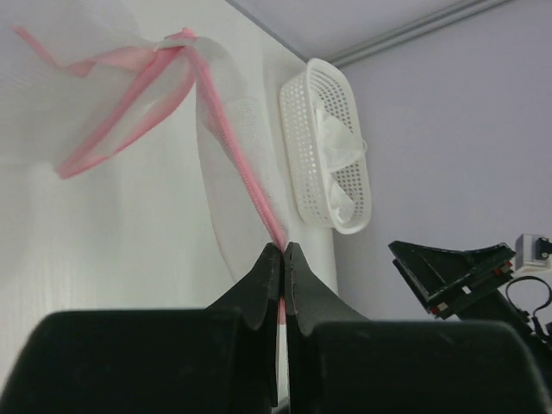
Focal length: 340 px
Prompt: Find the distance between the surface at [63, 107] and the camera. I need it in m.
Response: 0.338 meters.

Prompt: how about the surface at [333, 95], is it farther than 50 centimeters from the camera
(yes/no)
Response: Yes.

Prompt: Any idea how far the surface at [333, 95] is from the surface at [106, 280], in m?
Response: 0.650 meters.

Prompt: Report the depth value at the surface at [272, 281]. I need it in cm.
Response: 9.7 centimeters.

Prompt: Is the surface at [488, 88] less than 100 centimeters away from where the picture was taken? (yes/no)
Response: Yes.

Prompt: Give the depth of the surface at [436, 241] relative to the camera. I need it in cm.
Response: 73.7 centimeters.

